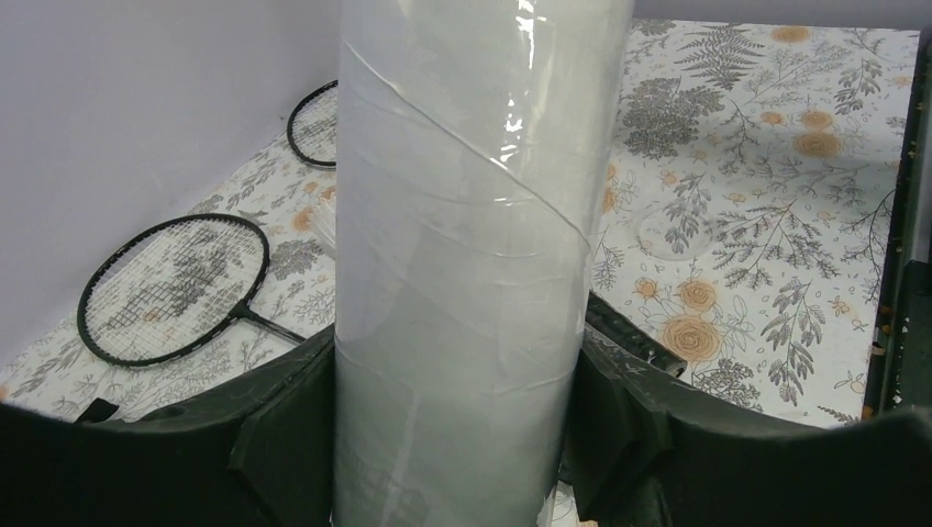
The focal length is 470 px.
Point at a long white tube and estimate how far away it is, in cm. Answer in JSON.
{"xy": [480, 77], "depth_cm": 7.8}
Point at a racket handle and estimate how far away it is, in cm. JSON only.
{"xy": [241, 312], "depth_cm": 45.5}
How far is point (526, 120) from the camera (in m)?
0.081
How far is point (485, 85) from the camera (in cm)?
7.9
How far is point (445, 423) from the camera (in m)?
0.093
